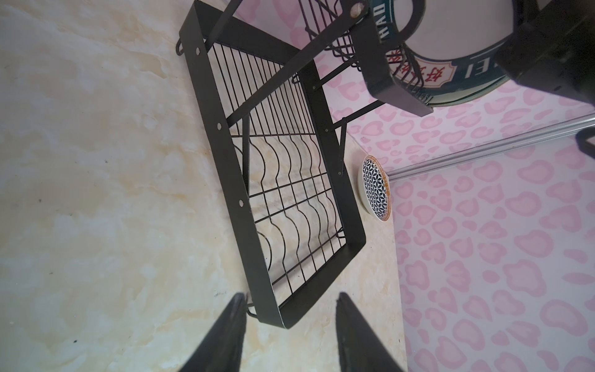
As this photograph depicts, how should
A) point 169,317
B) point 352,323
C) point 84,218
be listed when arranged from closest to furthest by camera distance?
point 352,323, point 84,218, point 169,317

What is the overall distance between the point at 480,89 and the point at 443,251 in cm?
67.8

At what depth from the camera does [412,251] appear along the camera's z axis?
782 millimetres

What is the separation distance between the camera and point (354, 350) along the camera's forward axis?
68 millimetres

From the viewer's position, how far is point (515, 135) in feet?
2.192

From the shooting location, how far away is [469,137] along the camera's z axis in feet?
2.283

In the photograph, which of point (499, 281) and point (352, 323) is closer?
point (352, 323)

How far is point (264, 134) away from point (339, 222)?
0.908ft

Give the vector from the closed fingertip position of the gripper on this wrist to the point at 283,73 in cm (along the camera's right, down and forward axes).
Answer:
(-0.7, -14.6, 9.4)

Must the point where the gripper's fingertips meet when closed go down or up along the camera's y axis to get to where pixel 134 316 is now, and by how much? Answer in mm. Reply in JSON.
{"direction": "down", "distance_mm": 73}

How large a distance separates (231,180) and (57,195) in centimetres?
15.8

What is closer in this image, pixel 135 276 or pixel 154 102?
pixel 135 276

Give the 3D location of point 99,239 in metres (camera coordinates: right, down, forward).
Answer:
(-0.187, 0.049, 0.202)

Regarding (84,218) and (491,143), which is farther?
(491,143)

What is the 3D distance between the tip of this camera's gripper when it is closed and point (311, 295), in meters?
0.252

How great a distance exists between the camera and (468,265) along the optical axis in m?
0.658

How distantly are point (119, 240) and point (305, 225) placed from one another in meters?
0.291

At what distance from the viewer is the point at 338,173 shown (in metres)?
0.473

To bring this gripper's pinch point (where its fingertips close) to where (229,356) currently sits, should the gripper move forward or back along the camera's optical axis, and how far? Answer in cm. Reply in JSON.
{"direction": "back", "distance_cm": 2.3}

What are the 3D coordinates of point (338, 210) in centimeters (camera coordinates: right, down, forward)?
(11.2, 5.5, 48.8)

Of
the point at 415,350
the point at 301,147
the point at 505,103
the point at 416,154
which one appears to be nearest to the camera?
the point at 301,147

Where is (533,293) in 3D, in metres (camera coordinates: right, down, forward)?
(0.645, 0.267, 0.549)

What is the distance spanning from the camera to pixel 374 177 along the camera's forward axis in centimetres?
70.4

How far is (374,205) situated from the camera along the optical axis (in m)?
0.664

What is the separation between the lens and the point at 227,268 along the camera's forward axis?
0.289 meters

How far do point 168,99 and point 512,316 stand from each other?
927mm

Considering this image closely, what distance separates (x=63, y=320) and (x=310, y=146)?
436 millimetres
